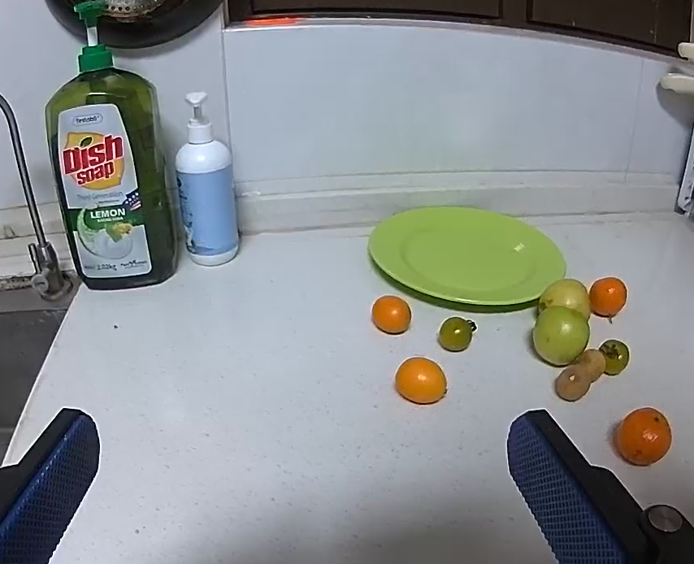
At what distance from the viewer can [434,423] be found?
34.8 centimetres

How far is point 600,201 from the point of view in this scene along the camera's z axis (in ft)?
2.233

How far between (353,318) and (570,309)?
195 millimetres

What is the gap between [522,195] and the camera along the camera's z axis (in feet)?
2.140

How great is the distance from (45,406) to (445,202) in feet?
1.687

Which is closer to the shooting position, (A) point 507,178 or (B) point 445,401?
(B) point 445,401

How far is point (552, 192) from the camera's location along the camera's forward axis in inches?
25.90

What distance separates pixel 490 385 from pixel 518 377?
2.7cm

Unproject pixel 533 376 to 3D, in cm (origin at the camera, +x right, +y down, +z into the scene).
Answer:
(15.5, 7.8, 39.0)

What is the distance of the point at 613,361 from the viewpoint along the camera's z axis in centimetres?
37.7

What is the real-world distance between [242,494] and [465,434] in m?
0.159

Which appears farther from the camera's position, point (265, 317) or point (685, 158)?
point (685, 158)

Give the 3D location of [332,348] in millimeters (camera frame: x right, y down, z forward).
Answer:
(-12, 56, 421)

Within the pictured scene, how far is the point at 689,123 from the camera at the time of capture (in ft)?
2.158

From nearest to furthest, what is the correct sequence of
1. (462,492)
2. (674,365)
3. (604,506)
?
(604,506) → (462,492) → (674,365)

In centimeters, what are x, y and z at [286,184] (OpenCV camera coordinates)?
(-7.3, -11.9, 60.1)

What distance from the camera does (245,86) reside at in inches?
20.82

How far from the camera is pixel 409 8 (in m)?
0.574

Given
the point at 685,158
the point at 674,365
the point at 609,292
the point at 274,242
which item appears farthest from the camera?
the point at 685,158

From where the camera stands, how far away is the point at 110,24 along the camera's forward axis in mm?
431

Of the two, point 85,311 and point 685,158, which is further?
point 685,158

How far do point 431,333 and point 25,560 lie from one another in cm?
39.7

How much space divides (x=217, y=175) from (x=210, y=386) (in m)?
0.220
